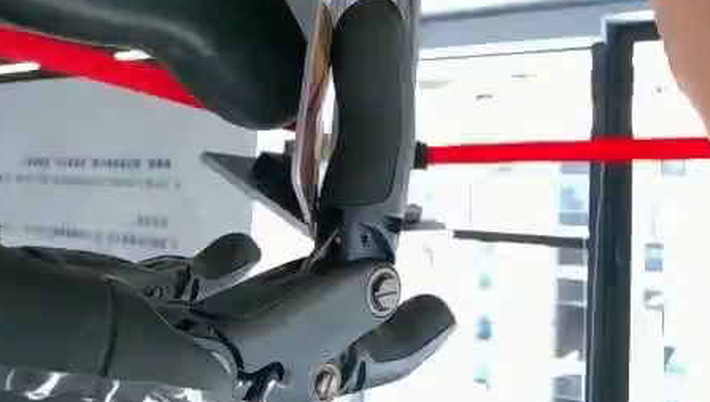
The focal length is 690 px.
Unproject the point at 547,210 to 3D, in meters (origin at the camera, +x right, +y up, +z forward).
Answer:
(0.976, -0.043, 3.549)

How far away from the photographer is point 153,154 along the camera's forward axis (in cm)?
349.6

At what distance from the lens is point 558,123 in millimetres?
3580

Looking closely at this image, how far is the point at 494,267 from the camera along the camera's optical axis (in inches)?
144.29

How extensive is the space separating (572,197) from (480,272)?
0.618 m

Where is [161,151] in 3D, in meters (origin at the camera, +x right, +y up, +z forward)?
(-0.991, 0.254, 3.477)

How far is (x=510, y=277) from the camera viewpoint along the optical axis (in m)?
3.623

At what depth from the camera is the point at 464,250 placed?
12.267 ft

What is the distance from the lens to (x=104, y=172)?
3633 millimetres

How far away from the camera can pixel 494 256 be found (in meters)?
3.666

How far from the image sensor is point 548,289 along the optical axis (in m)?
3.530

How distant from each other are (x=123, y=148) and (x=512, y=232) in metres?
2.087
